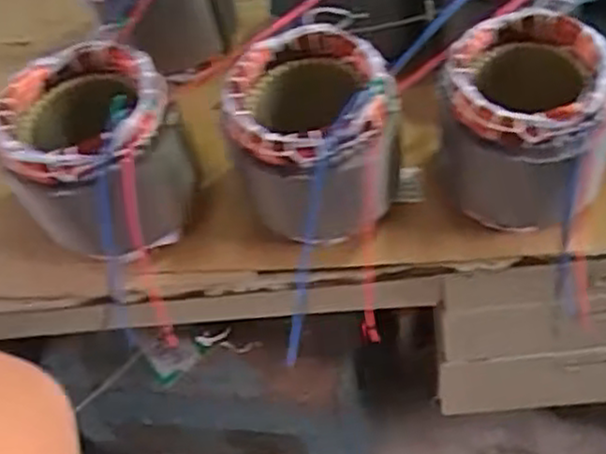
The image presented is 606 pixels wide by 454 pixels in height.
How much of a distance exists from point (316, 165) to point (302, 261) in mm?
139

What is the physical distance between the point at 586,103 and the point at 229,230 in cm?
36.4

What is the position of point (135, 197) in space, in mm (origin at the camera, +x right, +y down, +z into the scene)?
(-147, -28, 668)

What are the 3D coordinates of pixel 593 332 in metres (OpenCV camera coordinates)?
(0.359, 0.131, 0.886)

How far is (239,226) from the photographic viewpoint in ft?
2.434

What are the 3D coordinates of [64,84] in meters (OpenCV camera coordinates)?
(-0.218, -0.132, 0.688)

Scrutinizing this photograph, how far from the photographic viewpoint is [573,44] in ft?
1.958

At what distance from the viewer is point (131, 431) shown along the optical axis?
1.264 meters

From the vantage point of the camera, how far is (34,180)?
0.628 m

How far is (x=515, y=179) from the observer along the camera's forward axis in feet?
2.157

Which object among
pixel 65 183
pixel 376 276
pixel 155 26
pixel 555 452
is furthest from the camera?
pixel 555 452

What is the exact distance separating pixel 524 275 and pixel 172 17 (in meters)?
0.467

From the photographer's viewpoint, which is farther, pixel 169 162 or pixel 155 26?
pixel 155 26

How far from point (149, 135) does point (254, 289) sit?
190 mm

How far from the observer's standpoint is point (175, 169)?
65.0 centimetres

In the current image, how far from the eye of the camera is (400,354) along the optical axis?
4.228 feet

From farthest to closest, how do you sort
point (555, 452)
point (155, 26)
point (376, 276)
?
point (555, 452)
point (155, 26)
point (376, 276)

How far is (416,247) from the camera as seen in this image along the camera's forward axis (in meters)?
0.710

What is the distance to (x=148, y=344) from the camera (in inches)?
43.37

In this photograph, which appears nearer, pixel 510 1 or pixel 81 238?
pixel 510 1

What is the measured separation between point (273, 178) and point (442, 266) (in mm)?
198

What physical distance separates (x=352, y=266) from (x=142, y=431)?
691 mm
